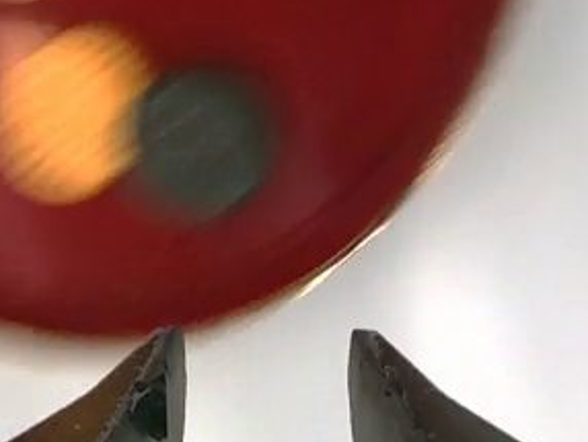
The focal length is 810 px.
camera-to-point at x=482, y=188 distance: 237 millimetres
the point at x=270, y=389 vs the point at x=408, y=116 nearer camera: the point at x=408, y=116
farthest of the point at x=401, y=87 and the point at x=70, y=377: the point at x=70, y=377
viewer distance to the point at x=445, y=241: 243 millimetres
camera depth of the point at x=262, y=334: 265 millimetres
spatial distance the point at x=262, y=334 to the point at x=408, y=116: 87 millimetres
